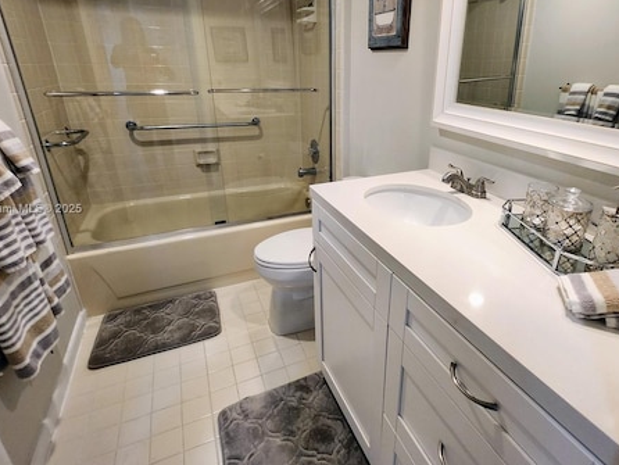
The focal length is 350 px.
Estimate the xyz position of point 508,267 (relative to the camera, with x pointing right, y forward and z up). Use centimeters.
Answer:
(44, 74, -8)

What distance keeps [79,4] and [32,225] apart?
1741 mm

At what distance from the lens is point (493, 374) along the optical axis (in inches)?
22.4

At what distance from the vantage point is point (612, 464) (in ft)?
1.32

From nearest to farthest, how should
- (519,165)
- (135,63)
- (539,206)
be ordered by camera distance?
(539,206) < (519,165) < (135,63)

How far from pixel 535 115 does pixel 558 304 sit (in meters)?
0.63

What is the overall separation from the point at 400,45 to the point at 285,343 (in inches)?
60.3

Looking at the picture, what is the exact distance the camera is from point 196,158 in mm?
2698

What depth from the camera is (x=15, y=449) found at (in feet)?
4.19

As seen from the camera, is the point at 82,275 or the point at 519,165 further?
the point at 82,275

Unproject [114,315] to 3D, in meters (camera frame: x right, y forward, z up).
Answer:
(-1.05, 2.12, -0.44)

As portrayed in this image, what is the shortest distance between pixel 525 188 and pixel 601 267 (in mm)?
405

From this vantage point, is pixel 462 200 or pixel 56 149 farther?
pixel 56 149

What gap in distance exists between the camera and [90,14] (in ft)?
7.46

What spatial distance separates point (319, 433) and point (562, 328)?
3.57 ft

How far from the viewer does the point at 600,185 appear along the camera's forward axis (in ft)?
2.69

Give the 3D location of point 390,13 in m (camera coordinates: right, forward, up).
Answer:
(0.38, 1.51, 1.00)

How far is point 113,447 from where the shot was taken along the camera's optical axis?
57.0 inches

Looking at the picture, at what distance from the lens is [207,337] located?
75.2 inches

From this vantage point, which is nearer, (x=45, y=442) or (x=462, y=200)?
(x=462, y=200)

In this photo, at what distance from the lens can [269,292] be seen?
7.36 feet

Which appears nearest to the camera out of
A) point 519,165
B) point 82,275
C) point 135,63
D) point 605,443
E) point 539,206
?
point 605,443

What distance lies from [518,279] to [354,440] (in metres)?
0.98
